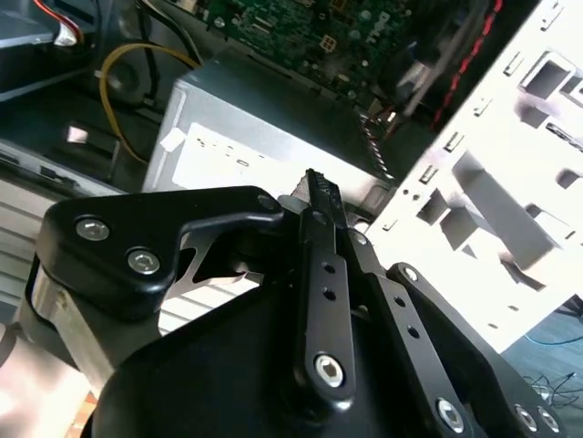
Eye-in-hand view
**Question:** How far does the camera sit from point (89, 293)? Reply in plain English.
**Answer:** Roughly 7.3 cm.

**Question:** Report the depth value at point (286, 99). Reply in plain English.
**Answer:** Looks like 26.6 cm.

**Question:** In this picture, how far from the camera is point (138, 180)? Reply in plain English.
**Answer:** Roughly 25.4 cm.

